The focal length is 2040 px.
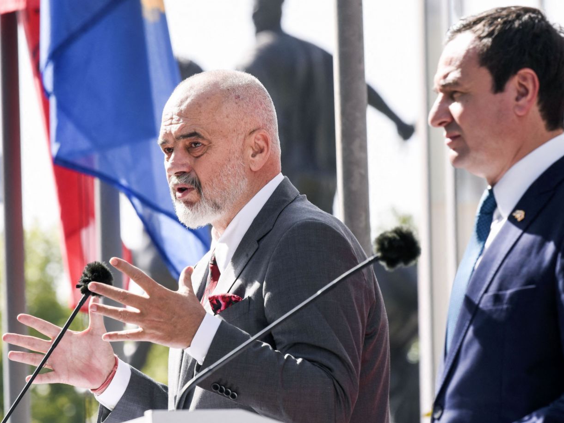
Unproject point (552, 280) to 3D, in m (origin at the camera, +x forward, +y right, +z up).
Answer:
(3.71, 0.49, -0.13)

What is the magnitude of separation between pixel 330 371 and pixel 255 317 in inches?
14.7

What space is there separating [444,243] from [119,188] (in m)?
3.54

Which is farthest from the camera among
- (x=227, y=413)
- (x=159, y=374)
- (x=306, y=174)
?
(x=159, y=374)

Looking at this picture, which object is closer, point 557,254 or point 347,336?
point 557,254

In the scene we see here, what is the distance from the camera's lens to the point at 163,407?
5.61 metres

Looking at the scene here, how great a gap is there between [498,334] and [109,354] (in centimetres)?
174

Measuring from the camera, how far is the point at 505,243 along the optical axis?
392 centimetres

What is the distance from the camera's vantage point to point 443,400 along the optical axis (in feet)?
13.1

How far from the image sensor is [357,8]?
6.50 metres

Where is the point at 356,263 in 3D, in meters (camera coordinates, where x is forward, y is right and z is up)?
(5.03, 0.18, -0.13)

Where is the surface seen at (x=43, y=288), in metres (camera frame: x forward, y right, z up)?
(67.54, -7.90, -2.54)

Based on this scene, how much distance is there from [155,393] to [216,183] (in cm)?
61

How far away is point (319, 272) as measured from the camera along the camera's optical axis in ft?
16.0

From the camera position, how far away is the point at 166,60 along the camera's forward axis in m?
10.9

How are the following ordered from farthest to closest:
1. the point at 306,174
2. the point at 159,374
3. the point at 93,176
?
the point at 159,374 > the point at 306,174 > the point at 93,176

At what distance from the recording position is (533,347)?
3.73 m

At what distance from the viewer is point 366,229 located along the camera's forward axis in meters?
6.40

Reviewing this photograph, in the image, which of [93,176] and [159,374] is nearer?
[93,176]

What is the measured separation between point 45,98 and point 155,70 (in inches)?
68.0

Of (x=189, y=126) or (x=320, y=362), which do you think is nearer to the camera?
(x=320, y=362)

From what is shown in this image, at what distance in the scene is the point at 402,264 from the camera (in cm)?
407

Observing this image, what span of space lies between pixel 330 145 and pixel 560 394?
971 cm
